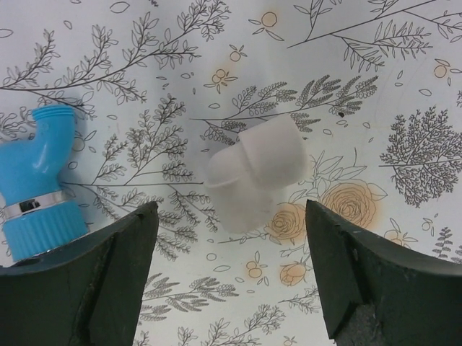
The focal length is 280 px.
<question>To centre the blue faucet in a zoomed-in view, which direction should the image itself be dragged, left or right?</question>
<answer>right</answer>
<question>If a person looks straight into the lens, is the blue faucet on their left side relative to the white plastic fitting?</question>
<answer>no</answer>
